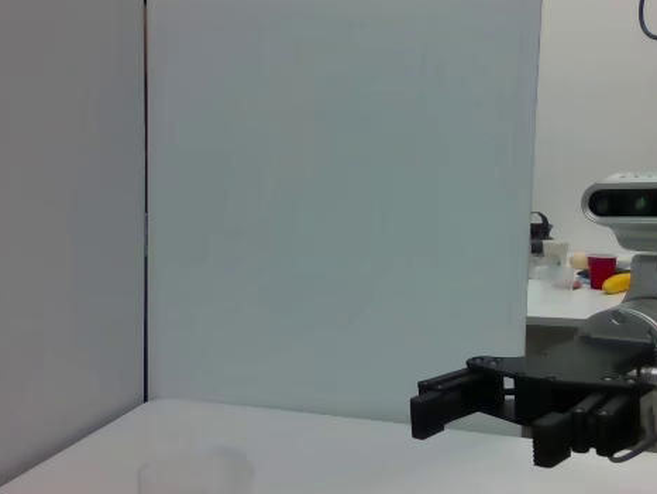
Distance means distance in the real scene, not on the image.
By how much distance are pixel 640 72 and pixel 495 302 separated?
179.1 cm

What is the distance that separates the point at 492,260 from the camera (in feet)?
2.743

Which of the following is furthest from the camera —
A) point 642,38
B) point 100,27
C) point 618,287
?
point 642,38

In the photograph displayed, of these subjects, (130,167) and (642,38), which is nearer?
(130,167)

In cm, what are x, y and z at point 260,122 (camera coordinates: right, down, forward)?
(-7.0, -12.7, 87.0)

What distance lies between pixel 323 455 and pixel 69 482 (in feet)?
0.724

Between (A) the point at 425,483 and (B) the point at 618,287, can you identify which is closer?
(A) the point at 425,483

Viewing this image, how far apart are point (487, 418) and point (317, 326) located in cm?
19.0

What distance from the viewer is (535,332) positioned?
1839 millimetres

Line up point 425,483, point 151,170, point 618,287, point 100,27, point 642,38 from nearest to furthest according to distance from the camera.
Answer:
point 425,483
point 100,27
point 151,170
point 618,287
point 642,38

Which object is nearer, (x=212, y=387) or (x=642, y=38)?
(x=212, y=387)

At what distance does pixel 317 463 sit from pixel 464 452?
138 mm

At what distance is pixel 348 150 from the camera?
33.58 inches

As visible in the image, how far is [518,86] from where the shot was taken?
0.810m

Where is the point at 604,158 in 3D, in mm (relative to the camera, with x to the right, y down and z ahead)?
(774, -249, 2450)

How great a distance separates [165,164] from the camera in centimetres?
89.9

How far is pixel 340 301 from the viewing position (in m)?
0.877

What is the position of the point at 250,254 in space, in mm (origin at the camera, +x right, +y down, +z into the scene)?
(-82, 8, 892)

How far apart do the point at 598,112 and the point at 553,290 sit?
26.00 inches

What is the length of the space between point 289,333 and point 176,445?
0.550 ft

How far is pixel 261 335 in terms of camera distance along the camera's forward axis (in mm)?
902

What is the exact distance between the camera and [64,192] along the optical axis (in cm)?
76.2

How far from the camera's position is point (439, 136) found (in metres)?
0.831
